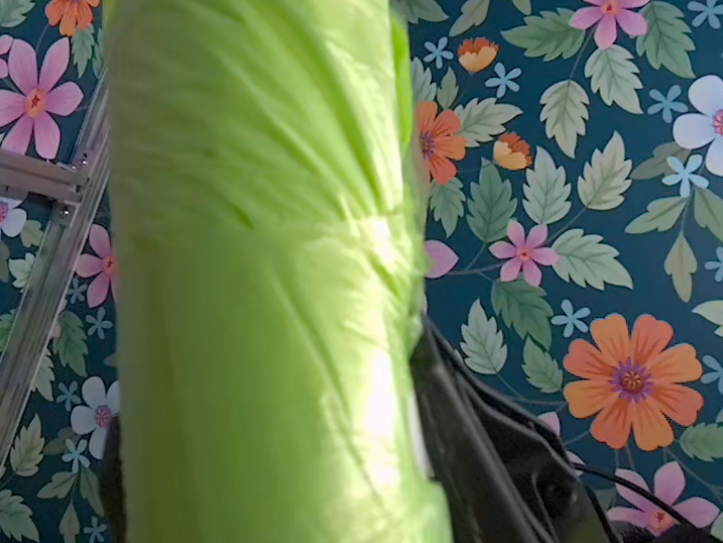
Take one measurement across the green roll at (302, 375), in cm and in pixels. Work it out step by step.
Real size ≈ 3.2 cm
Endpoints: (126, 388), (408, 368)
Size in pixels = √((408 - 126)² + (388 - 368)²) = 283 px
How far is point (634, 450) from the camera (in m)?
0.65
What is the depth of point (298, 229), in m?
0.07
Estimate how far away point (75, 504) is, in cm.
80.8
